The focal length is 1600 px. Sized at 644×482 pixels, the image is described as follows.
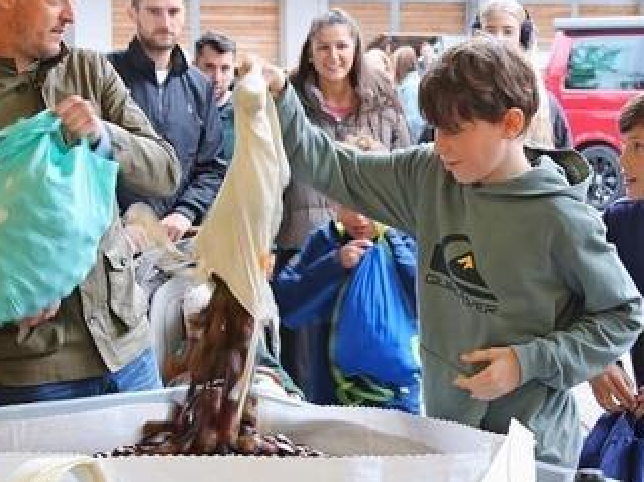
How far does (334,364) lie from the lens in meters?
5.50

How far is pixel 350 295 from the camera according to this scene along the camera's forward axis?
17.7 ft

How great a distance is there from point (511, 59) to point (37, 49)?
1.10 m

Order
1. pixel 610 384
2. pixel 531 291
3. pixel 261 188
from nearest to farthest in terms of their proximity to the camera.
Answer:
pixel 261 188 < pixel 531 291 < pixel 610 384

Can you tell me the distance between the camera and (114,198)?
3.20 metres

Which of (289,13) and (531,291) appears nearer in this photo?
(531,291)

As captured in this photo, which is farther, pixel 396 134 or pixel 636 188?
pixel 396 134

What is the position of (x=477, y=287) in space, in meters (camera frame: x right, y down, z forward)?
(0.28, 0.08, 2.91)

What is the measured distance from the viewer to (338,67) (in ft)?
19.3

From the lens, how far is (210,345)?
256 centimetres

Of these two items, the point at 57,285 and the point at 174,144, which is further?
the point at 174,144

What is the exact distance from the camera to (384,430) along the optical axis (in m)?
2.66

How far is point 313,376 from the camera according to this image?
5.70 m

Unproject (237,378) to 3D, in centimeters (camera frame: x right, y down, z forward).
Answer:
(-13, 22, 254)

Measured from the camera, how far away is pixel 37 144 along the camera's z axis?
291 cm

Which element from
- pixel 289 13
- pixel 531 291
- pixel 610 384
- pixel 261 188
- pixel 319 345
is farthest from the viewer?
pixel 289 13

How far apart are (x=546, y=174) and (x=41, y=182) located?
91cm

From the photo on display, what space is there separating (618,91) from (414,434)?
14409 millimetres

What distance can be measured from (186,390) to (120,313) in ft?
2.34

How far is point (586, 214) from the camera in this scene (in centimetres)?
289

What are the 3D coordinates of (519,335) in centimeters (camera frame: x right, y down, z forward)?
(35, 17, 287)

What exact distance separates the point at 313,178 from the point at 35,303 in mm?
582

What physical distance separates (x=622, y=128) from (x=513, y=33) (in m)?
2.29
